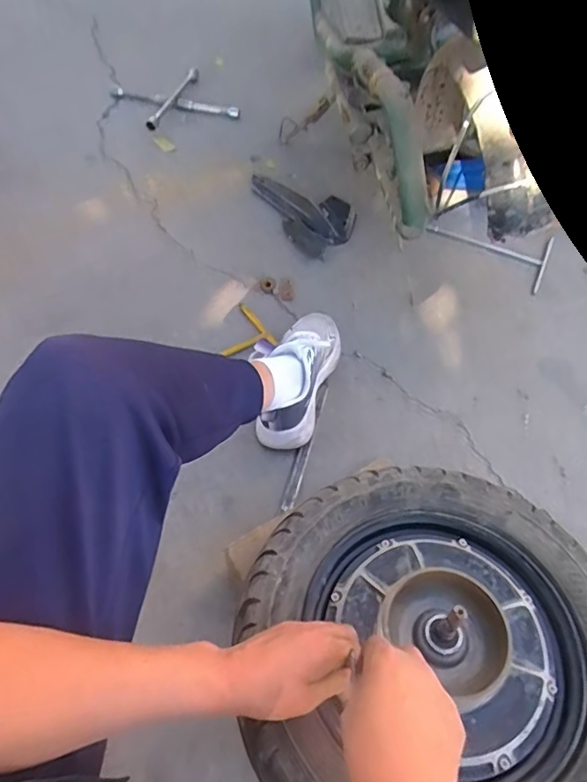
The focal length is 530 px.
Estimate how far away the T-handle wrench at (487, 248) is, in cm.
116.8
